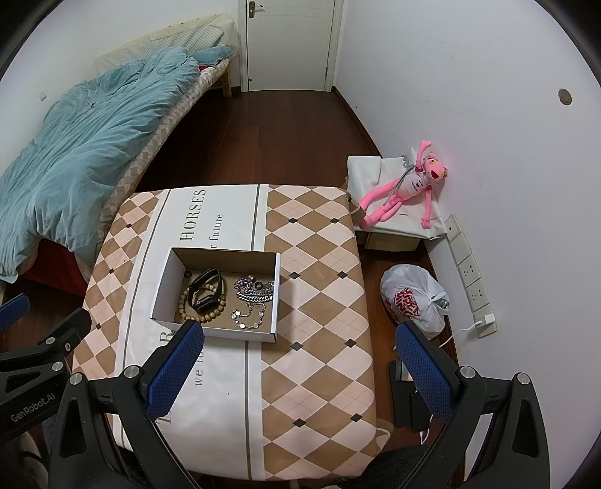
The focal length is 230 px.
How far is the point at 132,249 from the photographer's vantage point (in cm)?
40.1

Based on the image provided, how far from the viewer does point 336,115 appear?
1.670 metres

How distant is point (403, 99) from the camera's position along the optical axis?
0.850 meters

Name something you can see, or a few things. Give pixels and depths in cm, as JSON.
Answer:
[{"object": "box", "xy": [162, 293], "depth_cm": 30.1}]

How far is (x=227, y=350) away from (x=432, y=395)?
31.6cm

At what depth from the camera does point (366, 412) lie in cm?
27.9

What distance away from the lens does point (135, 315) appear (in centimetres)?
33.2

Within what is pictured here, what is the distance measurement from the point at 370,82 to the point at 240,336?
161.9 cm

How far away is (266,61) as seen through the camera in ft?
5.374

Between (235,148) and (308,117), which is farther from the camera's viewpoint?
(308,117)

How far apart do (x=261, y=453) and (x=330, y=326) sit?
0.231 metres

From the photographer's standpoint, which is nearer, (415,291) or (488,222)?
(488,222)

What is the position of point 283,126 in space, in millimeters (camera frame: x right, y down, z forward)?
(-110, -952, 1506)

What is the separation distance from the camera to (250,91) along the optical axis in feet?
6.327

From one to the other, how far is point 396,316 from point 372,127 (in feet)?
3.908

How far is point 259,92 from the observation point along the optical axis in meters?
1.918

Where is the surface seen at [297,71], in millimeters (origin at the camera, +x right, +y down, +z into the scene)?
(-11, -1838, 1764)
